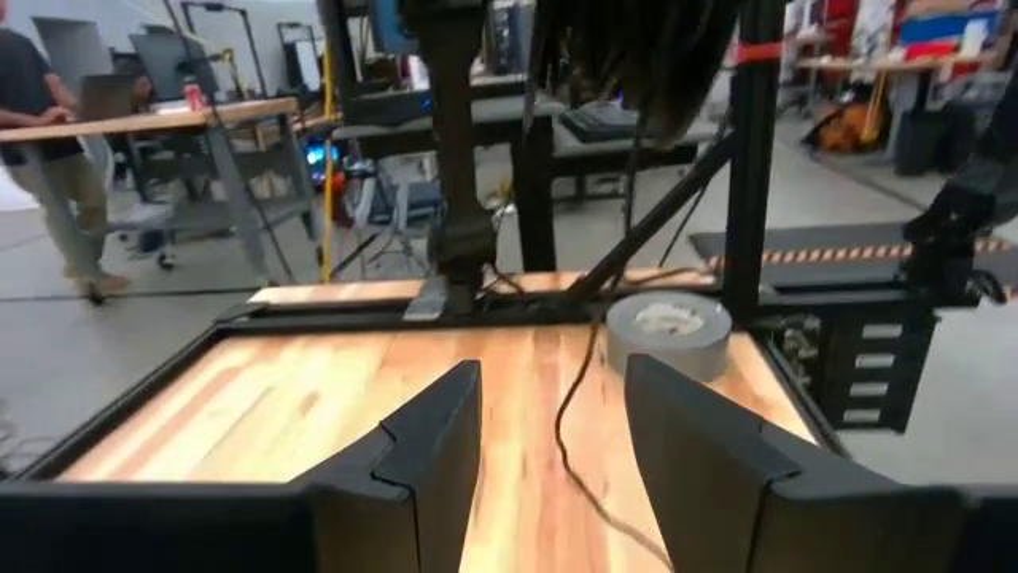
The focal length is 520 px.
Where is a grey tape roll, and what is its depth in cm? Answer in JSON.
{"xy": [665, 325], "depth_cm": 57.9}
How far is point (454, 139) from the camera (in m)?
0.587
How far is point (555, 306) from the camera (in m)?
0.697
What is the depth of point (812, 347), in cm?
67.6
